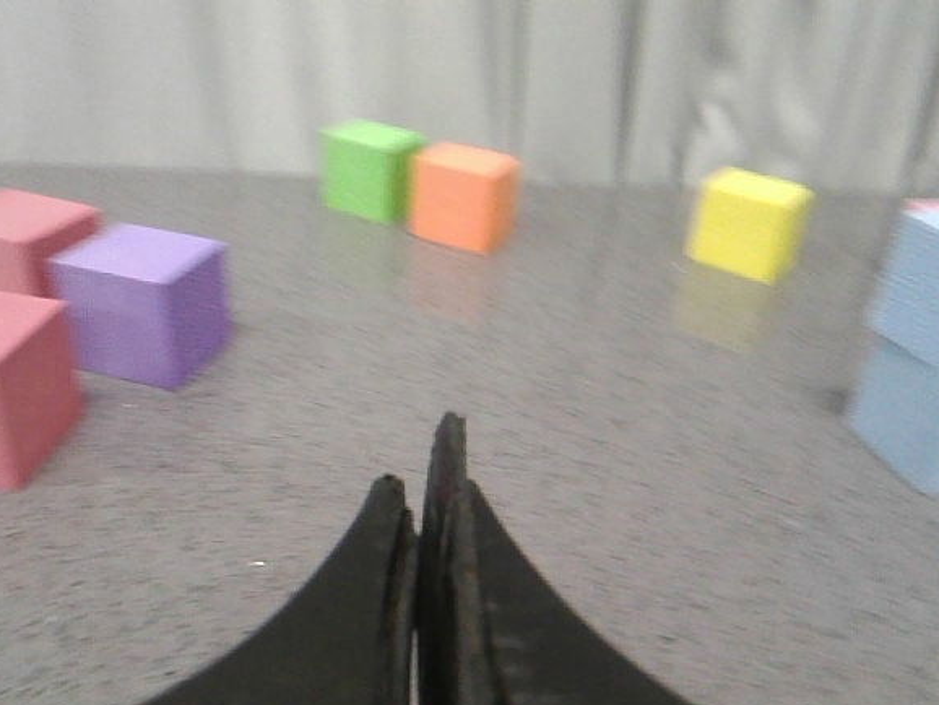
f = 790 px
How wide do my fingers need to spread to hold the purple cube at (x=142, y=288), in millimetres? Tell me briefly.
The span of the purple cube at (x=142, y=288) from edge to edge is 88 millimetres.
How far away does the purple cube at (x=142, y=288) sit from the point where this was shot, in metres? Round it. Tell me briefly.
Seen from the camera, the purple cube at (x=142, y=288) lies at a depth of 0.38 metres.
